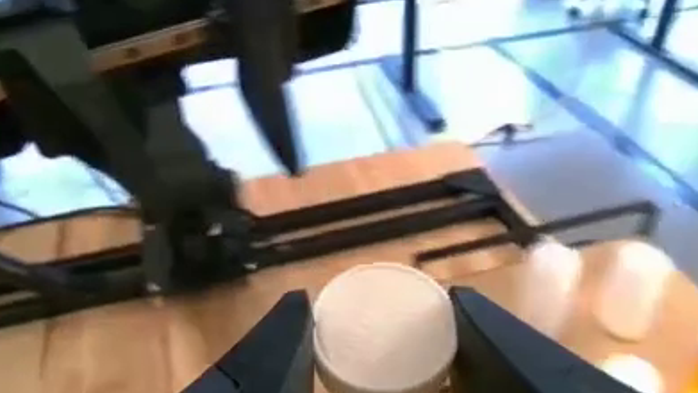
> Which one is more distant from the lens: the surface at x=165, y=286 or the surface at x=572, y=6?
the surface at x=572, y=6
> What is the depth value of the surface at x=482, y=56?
310.2 cm
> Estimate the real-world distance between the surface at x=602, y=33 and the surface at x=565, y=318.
332.4 cm
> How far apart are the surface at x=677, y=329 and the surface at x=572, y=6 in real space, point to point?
363.2 cm
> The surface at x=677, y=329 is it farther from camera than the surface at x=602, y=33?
no
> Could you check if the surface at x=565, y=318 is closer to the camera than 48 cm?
yes
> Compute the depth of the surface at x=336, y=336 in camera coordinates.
9.2 cm
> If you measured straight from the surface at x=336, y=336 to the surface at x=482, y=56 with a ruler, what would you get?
318.3 cm
